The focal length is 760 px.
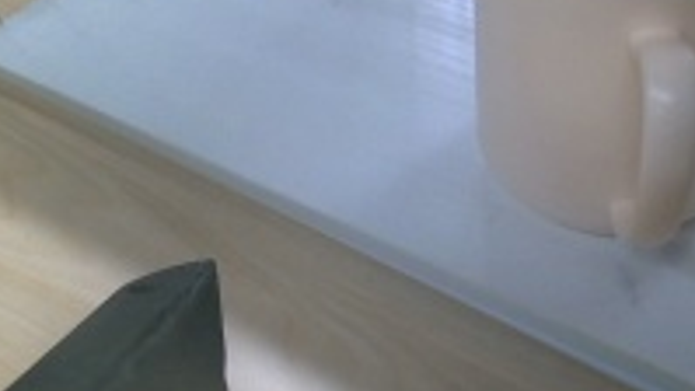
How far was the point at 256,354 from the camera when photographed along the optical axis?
0.23 meters

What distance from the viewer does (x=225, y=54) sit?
314 millimetres

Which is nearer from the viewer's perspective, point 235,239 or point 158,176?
point 235,239

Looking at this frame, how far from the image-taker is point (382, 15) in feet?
1.03

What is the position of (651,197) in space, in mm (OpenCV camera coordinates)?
(67, 0, 161)

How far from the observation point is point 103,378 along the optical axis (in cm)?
7.3

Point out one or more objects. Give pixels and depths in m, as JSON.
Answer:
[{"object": "mug", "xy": [633, 29], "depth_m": 0.160}, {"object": "white shelf board", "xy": [284, 61], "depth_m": 0.304}]

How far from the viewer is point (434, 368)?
0.708ft

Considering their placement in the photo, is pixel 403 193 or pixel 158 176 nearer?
pixel 403 193

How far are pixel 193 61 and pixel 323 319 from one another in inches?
5.14

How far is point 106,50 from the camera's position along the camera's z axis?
0.33m

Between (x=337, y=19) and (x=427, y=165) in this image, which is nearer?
(x=427, y=165)

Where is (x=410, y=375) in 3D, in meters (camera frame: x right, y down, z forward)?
(0.018, 0.052, 0.216)

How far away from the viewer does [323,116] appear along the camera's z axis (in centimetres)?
27.7

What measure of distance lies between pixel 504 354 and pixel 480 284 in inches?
0.86

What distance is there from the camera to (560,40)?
171 mm

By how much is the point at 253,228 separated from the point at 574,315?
117 millimetres
